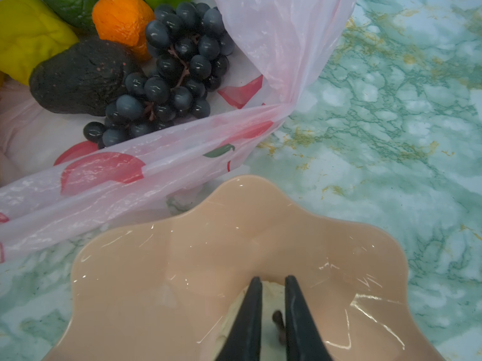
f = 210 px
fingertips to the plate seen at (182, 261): 8.4 cm
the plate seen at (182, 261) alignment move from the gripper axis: 6.2 cm left; 3.5 cm down
